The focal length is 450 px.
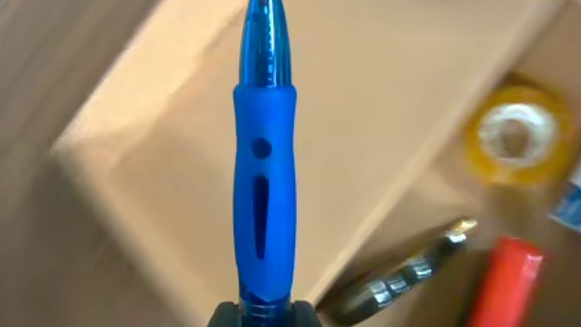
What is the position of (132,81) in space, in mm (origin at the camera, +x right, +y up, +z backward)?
(-81, 42, -226)

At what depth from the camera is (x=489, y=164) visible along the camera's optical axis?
0.264 m

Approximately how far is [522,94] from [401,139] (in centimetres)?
11.1

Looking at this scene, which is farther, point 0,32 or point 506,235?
point 0,32

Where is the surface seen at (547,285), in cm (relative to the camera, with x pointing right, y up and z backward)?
(14.6, -6.9, -25.8)

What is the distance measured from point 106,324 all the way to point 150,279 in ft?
0.159

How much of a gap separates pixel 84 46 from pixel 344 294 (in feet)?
0.911

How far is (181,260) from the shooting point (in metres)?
0.206

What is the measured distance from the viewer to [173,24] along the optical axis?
8.87 inches

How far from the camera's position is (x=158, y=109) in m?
0.244

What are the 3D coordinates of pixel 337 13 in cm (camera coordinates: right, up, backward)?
(2.3, 7.4, -22.0)

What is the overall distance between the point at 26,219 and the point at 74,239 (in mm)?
49

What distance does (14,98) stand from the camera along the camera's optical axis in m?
0.361

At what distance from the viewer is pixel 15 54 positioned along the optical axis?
0.366 metres

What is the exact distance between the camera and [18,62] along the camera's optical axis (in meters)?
0.365

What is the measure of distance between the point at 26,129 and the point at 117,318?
0.560ft

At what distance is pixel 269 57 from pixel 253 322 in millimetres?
49

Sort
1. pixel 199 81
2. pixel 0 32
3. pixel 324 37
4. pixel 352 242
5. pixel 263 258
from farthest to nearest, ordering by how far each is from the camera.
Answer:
pixel 0 32, pixel 199 81, pixel 324 37, pixel 352 242, pixel 263 258

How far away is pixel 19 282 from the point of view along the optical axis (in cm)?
33.7

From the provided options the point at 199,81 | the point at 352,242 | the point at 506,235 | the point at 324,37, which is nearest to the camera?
the point at 352,242

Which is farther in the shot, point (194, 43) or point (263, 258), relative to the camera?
point (194, 43)

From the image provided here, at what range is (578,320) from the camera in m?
0.252

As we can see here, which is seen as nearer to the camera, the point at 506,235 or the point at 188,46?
the point at 188,46
